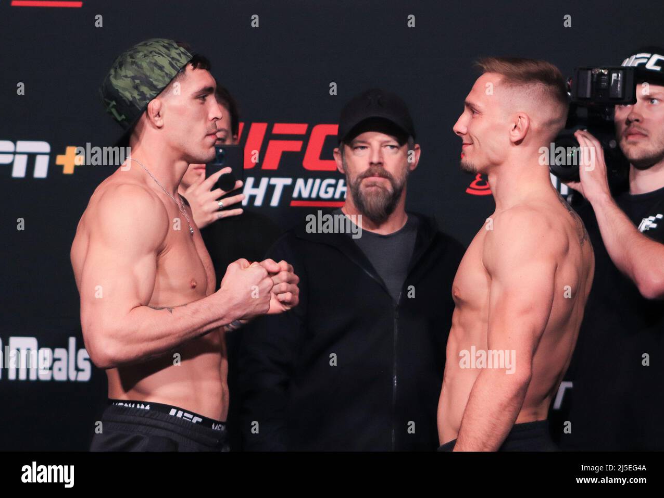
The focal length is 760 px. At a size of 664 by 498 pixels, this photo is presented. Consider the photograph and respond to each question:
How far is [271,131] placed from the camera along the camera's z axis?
3.19 metres

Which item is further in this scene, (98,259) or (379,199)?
(379,199)

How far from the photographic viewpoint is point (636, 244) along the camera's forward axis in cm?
229

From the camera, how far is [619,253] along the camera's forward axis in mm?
2310

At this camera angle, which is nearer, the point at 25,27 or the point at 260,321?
the point at 260,321

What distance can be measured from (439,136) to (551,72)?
1.02m

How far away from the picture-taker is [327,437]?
243 cm

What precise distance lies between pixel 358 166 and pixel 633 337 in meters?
1.04

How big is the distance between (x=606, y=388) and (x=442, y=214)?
1083 mm

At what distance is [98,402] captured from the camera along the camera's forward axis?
317 cm

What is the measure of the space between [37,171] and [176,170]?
1.24 metres

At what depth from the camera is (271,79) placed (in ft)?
10.5

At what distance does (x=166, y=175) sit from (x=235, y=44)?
1192 mm

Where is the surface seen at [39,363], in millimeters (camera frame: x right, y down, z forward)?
(-1209, 474, 3149)

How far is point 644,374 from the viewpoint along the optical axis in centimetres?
232

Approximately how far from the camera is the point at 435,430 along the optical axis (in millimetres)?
2429

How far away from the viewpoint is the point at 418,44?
3189mm

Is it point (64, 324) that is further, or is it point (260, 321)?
point (64, 324)

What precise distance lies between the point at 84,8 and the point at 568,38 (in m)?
2.03

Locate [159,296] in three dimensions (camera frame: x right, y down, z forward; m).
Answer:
(-0.46, 0.13, 2.03)

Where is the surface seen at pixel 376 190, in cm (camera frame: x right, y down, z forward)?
(15, -19, 253)
